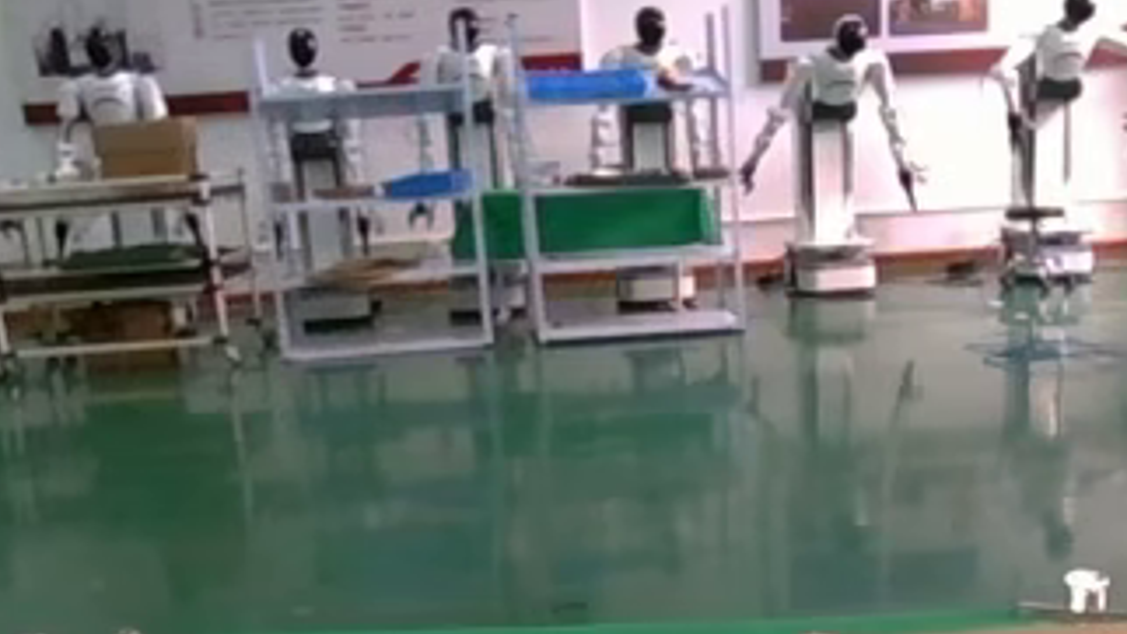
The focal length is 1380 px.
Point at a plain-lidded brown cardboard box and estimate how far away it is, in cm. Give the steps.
Pixel: (131, 148)
Opposite edges: (96, 148), (197, 148)
Apparent span = 197 − 96 = 101 px
Actual span ≈ 37.7 cm
Distance from the camera = focal length × actual span ÷ apparent span = 1380 × 37.7 ÷ 101 = 515.1 cm
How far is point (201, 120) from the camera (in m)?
5.748
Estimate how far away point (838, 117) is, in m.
5.606
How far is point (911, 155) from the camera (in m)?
6.008
